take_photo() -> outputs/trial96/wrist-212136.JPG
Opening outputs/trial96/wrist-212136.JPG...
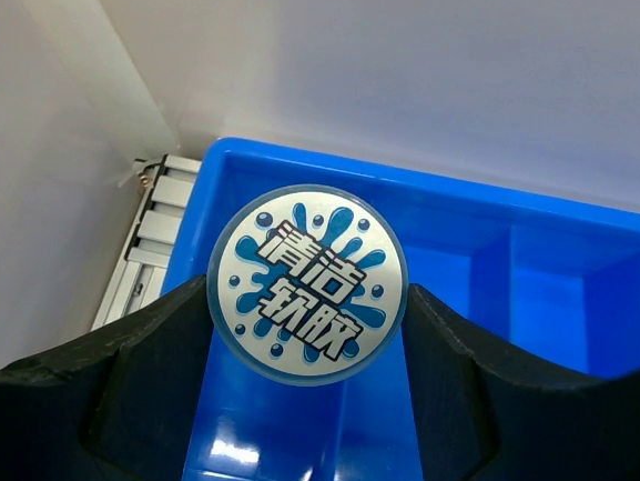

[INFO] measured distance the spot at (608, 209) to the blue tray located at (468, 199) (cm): 7.8
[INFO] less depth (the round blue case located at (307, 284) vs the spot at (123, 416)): spot at (123, 416)
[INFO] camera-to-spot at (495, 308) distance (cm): 24.9
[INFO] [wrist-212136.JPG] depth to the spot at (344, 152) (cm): 31.1
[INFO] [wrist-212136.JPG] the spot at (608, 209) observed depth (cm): 23.3
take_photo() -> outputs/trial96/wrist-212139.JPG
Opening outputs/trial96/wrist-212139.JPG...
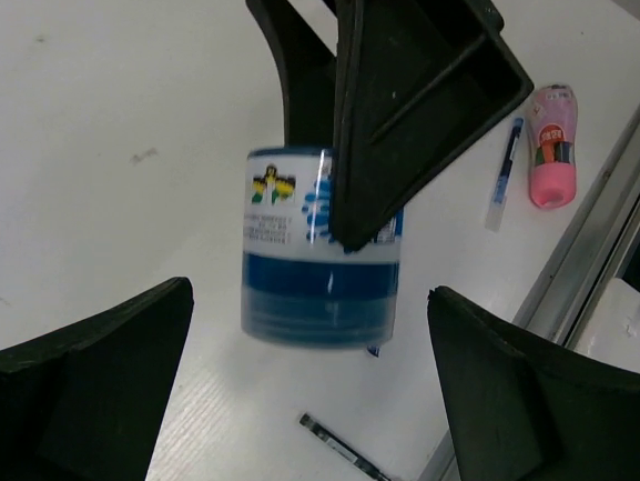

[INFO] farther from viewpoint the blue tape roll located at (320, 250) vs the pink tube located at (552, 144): pink tube
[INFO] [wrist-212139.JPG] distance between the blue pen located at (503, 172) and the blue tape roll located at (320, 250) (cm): 38.5
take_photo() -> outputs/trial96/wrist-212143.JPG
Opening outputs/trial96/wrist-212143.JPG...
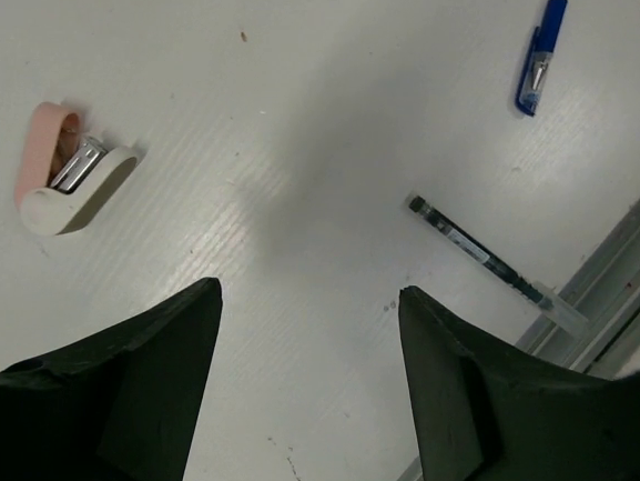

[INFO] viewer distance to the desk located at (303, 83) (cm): 25.0
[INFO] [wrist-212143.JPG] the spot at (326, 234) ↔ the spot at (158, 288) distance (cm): 10.8
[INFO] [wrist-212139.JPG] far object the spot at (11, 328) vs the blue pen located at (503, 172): blue pen located at (503, 172)
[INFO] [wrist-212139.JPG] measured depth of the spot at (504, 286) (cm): 43.9
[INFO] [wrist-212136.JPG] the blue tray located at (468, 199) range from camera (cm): 23.0
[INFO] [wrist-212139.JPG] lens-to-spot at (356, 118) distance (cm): 14.1
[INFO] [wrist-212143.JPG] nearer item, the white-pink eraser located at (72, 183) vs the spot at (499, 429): spot at (499, 429)
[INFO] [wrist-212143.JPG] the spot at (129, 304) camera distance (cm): 26.6
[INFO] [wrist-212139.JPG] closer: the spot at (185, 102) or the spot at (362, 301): spot at (362, 301)
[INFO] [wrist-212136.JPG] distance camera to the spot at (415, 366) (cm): 11.8
